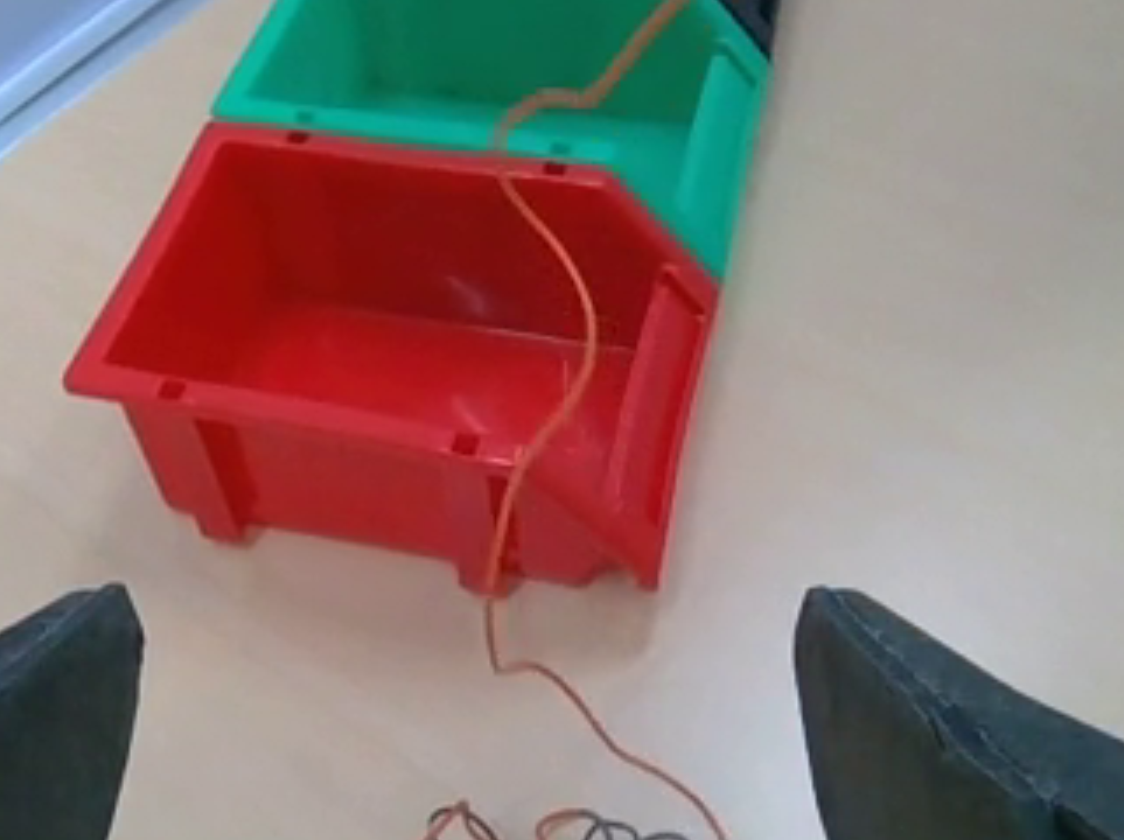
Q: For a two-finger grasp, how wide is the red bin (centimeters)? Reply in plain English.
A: That'd be about 12.9 cm.
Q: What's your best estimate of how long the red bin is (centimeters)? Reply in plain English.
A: I'd put the red bin at 18.3 cm.
